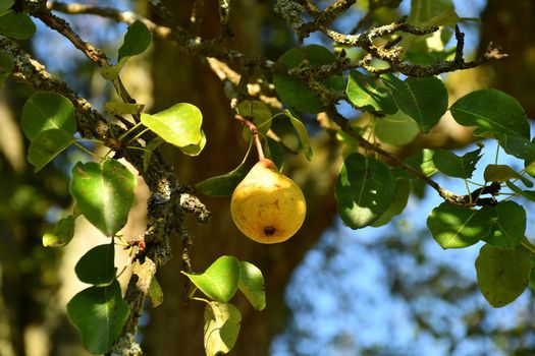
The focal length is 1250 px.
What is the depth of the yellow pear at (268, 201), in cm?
55.0
